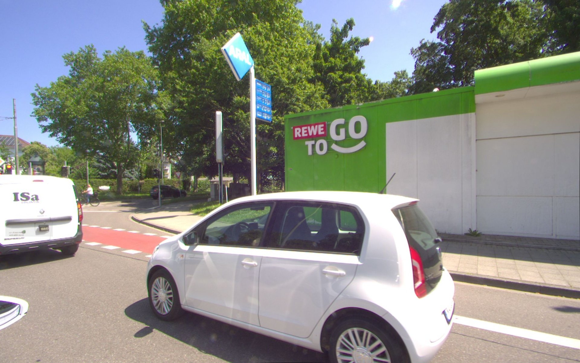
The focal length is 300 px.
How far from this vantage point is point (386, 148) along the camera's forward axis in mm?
8817

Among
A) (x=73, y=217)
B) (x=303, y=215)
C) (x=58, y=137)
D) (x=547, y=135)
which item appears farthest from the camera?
(x=58, y=137)

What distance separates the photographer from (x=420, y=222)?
266 cm

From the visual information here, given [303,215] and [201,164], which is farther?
[201,164]

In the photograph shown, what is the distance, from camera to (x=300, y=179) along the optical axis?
1043 centimetres

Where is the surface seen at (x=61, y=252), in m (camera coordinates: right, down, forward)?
(-5.52, 1.51, 7.15)

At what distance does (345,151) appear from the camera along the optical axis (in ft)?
30.9

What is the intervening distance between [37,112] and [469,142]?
4345 cm

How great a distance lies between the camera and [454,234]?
7903mm

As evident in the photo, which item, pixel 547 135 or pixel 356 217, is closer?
pixel 356 217

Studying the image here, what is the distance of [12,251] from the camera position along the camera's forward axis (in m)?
5.68

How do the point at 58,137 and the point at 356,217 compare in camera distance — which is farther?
the point at 58,137

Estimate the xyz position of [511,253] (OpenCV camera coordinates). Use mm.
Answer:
(4662, 1343, 6260)

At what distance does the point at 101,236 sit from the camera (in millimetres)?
9403

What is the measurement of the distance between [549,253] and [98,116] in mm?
42148

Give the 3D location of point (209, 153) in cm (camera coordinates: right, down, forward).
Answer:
(-628, -249, 2299)

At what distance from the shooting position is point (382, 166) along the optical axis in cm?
890

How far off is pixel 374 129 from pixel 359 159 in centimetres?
98

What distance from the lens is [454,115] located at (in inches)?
310

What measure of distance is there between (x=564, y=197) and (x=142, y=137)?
48878 millimetres

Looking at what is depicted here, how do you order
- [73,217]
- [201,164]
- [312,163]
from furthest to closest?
1. [201,164]
2. [312,163]
3. [73,217]

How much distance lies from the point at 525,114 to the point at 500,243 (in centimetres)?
311

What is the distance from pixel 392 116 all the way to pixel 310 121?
2.72 m
